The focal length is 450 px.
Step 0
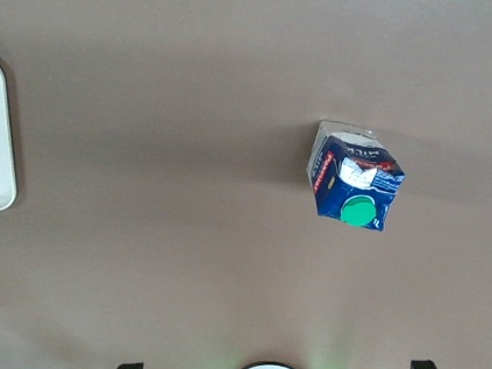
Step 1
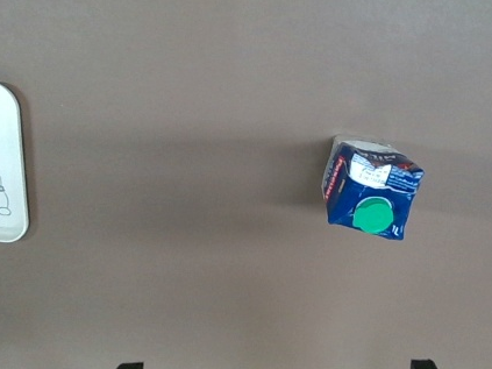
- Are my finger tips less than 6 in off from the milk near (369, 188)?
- no
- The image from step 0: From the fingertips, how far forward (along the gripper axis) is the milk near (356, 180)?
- about 10.4 in
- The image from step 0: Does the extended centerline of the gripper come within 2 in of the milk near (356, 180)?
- no
